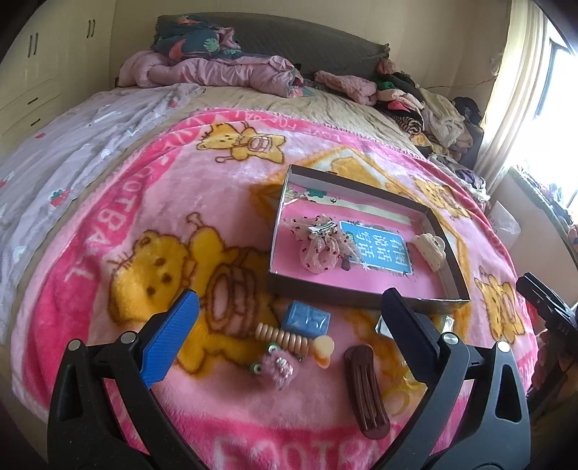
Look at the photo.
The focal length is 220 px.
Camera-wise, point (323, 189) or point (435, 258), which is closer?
Looks like point (435, 258).
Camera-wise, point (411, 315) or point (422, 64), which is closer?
Looks like point (411, 315).
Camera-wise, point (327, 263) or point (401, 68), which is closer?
Looks like point (327, 263).
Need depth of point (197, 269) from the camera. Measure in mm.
About 235 mm from the camera.
